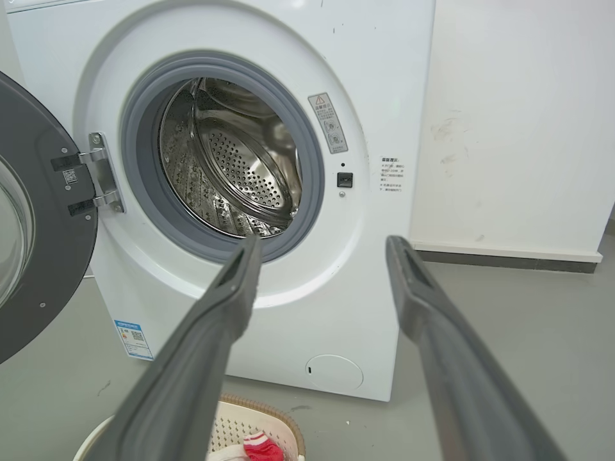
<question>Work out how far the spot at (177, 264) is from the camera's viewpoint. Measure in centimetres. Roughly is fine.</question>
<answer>61cm</answer>
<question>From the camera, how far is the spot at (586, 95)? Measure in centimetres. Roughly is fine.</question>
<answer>79cm</answer>
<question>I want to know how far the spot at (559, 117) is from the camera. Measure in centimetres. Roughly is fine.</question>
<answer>83cm</answer>
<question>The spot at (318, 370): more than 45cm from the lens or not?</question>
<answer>yes</answer>
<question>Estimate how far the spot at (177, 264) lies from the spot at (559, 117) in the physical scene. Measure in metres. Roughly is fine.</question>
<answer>1.03m</answer>
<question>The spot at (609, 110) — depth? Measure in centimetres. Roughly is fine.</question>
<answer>79cm</answer>
